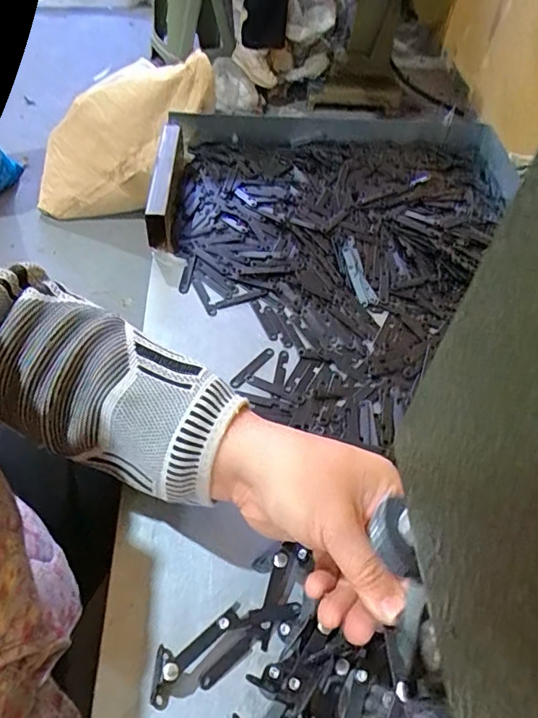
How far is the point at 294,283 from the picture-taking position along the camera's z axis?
503 mm

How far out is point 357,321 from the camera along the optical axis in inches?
18.91

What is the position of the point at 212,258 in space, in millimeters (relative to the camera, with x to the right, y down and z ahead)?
(-55, -98, 519)

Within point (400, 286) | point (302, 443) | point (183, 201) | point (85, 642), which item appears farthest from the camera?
point (183, 201)

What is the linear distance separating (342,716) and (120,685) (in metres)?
0.12

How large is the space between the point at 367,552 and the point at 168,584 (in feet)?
0.46

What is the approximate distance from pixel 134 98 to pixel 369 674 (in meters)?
1.65

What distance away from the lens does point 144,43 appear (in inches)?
97.55

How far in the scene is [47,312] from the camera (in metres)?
0.33

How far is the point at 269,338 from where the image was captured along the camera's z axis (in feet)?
1.52

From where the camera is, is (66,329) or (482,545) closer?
(482,545)

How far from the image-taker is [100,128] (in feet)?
5.26

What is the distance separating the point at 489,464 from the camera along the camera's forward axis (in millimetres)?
84

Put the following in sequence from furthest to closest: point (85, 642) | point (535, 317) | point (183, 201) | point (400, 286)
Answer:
1. point (183, 201)
2. point (400, 286)
3. point (85, 642)
4. point (535, 317)

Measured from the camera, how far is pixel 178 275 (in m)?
0.51

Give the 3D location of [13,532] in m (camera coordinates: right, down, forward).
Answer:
(-0.148, 0.100, 0.307)

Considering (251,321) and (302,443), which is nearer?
(302,443)

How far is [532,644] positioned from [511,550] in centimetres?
1.2

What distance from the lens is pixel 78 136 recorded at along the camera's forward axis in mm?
1607

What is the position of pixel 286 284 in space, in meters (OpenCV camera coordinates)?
(0.017, -0.070, 0.502)

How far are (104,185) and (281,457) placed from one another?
5.296 feet

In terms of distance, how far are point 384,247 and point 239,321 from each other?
17.6cm

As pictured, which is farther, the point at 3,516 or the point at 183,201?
the point at 183,201
